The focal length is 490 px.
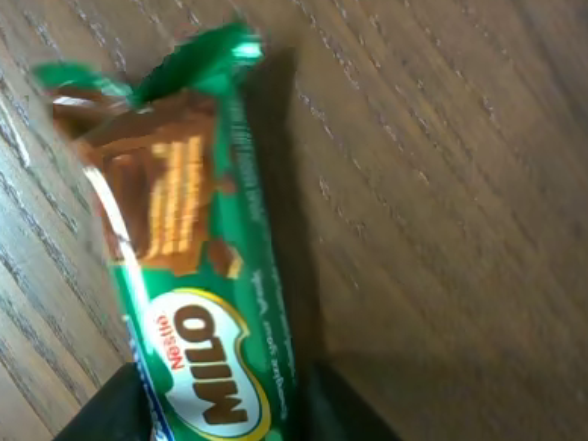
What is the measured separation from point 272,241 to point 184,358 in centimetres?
2.9

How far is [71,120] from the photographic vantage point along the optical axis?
0.085 m

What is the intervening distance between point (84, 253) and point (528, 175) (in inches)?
3.47

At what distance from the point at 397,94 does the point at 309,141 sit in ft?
0.062

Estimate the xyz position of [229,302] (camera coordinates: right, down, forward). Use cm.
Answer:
(-1.1, 1.3, 8.0)

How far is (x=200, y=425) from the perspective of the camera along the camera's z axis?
0.081 metres

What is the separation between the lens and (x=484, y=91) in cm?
10.0

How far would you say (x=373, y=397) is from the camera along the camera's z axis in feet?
0.337

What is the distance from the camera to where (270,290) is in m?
0.085

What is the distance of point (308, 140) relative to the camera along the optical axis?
0.317 feet

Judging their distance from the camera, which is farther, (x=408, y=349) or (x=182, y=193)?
(x=408, y=349)

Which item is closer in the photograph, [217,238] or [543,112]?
[217,238]

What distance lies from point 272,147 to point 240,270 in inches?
1.08

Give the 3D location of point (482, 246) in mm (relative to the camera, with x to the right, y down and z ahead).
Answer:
(36, 5, 103)

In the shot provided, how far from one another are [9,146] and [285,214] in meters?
0.056

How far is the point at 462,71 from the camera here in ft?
0.326

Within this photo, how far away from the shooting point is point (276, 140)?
9.6 cm

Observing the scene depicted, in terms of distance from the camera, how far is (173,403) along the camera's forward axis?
0.081 metres

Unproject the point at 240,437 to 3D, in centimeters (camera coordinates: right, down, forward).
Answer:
(-0.9, 3.7, 8.2)

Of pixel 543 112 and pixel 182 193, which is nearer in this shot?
pixel 182 193

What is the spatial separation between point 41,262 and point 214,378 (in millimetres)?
42
